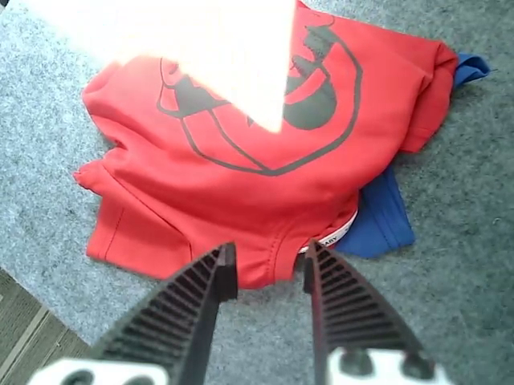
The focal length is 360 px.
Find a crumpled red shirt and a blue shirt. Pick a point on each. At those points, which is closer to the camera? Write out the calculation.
Crumpled red shirt: pixel (242, 160), depth ≈ 21.7 cm
Blue shirt: pixel (385, 220), depth ≈ 25.2 cm
Depths: 21.7 < 25.2
Answer: crumpled red shirt
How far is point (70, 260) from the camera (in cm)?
30.0
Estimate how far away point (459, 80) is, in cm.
23.7
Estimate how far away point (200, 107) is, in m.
0.229
